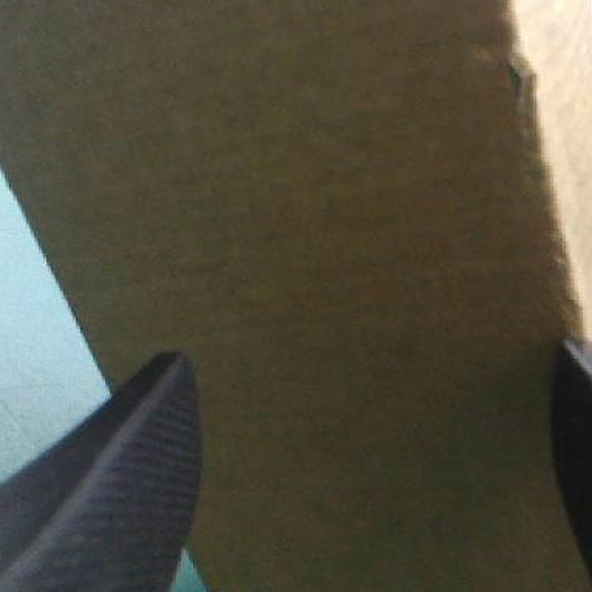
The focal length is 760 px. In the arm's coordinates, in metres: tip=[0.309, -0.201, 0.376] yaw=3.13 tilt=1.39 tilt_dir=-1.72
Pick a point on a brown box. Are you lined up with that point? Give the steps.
Brown box: at (297, 112)
Going straight down, the gripper lands: below the picture
Offset right in the picture ≈ -0.033 m
Offset up in the picture ≈ 0.020 m
Picture right, in the arm's axes = (cos(yaw), sin(yaw)) = (cos(3.13), sin(3.13)) = (-1.000, 0.012)
Picture up, in the arm's axes = (-sin(yaw), cos(yaw)) = (-0.012, -1.000)
Move = offset right · picture right + offset up · picture up = -0.033 · (-1.000, 0.012) + 0.020 · (-0.012, -1.000) = (0.033, -0.020) m
New position = tip + move = (0.309, -0.201) + (0.033, -0.020) = (0.342, -0.221) m
Distance to move = √(0.033² + (-0.020)²) = 0.039 m
Lined up (within 0.02 m)? 0.039 ≥ 0.02, so no
